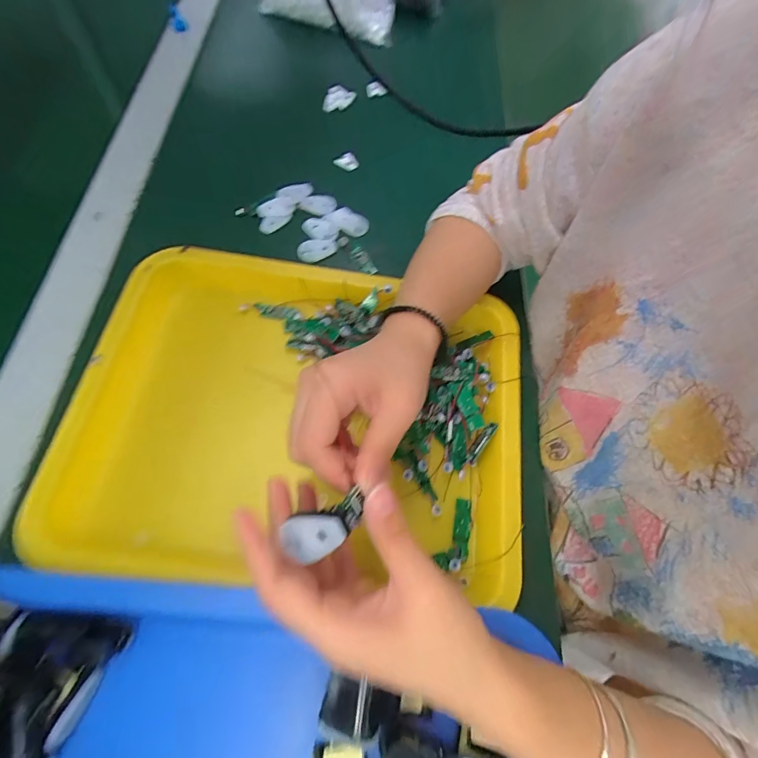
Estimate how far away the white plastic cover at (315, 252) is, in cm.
40.9
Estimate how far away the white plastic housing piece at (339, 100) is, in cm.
49.5
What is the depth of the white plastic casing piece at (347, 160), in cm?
46.1
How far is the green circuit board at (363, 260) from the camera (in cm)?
40.9
